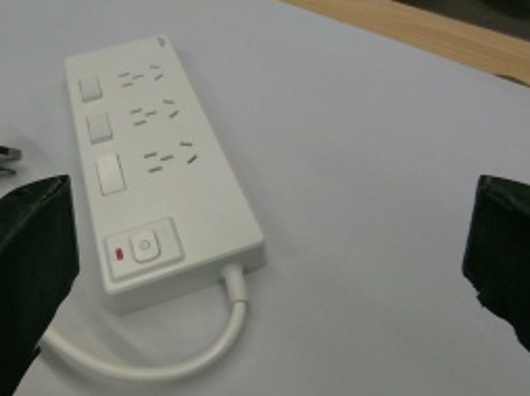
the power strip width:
8.5 centimetres
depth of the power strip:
27.3 centimetres
